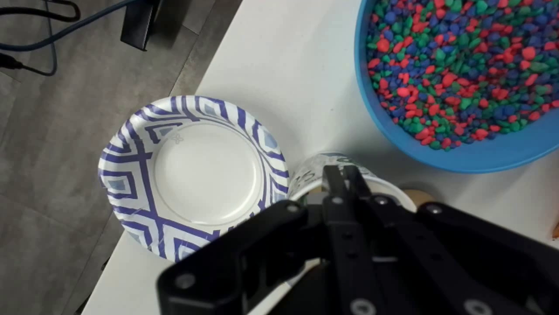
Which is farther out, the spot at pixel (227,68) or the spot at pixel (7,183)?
spot at pixel (7,183)
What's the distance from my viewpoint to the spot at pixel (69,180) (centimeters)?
127.4
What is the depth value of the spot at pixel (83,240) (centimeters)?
134.6
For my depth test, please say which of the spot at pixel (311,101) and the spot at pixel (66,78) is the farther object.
spot at pixel (66,78)
